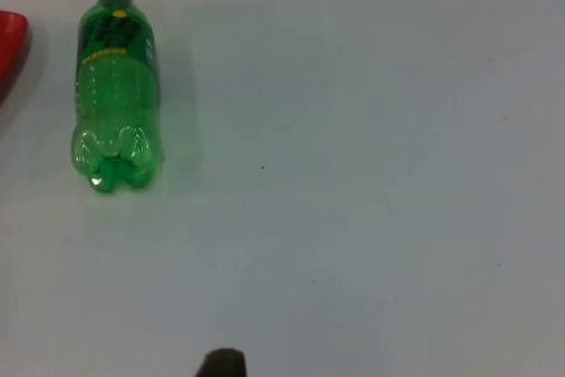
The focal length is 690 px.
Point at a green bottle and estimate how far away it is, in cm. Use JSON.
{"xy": [116, 138], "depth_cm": 49.0}
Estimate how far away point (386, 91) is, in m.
0.580
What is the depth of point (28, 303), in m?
0.456
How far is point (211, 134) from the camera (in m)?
0.554
